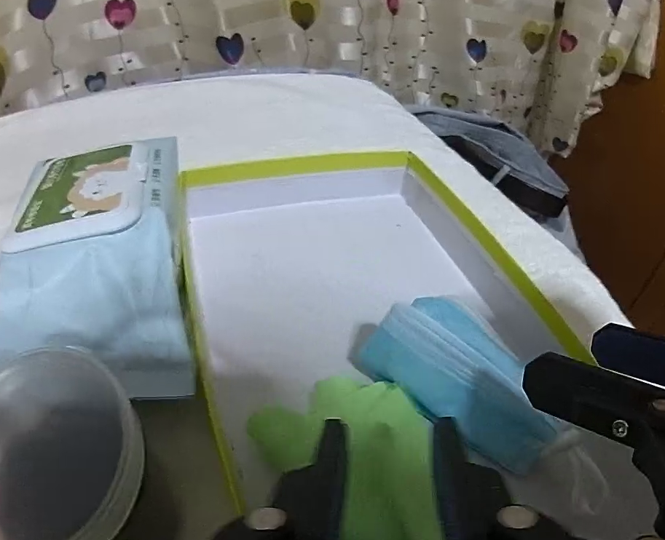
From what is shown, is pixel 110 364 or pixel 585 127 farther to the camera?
pixel 585 127

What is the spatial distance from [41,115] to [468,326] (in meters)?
0.473

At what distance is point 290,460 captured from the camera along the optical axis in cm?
15.4

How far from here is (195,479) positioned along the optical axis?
0.151 metres

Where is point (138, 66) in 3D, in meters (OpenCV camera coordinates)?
(-0.302, -0.315, 0.594)

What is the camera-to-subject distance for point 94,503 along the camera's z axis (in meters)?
0.093

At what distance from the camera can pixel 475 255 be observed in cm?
24.1

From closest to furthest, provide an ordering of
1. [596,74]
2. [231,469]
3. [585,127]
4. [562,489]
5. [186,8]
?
[231,469] < [562,489] < [186,8] < [596,74] < [585,127]

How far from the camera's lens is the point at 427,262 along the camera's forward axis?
25.8 cm

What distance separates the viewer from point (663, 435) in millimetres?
79

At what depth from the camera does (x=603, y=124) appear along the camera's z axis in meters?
0.835

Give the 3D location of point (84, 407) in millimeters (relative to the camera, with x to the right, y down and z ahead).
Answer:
(-73, 37, 111)

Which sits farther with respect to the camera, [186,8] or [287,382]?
[186,8]

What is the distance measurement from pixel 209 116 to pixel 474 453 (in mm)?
358

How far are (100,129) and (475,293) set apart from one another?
1.158ft

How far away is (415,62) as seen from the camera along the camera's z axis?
781mm

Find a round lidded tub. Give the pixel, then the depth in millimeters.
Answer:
(45,463), 99 millimeters

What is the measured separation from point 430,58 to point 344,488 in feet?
2.800
